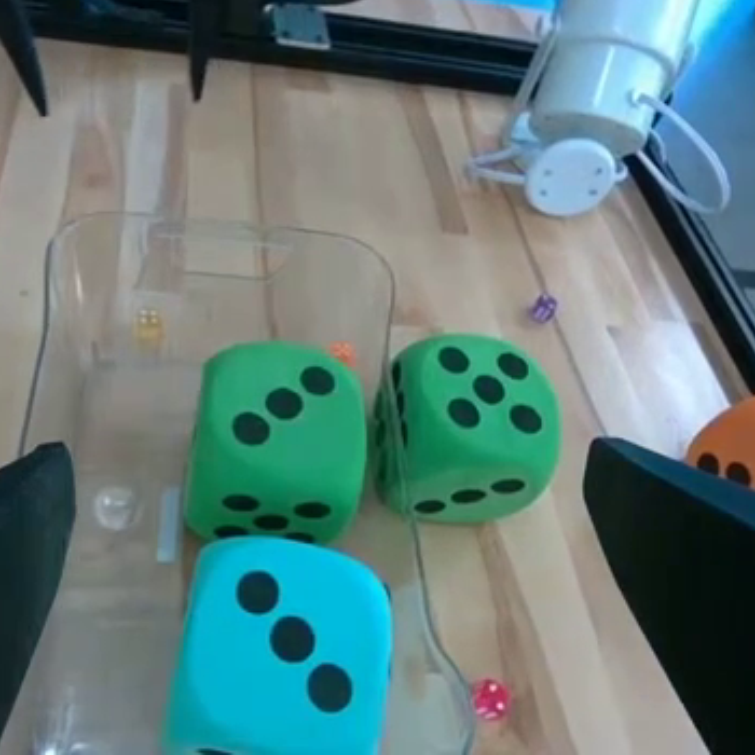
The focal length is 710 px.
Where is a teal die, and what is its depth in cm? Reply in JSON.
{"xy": [281, 641], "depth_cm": 26.1}
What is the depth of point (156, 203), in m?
0.507
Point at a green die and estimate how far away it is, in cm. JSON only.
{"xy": [277, 445], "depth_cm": 31.0}
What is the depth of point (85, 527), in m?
0.358
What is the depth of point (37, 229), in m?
0.471
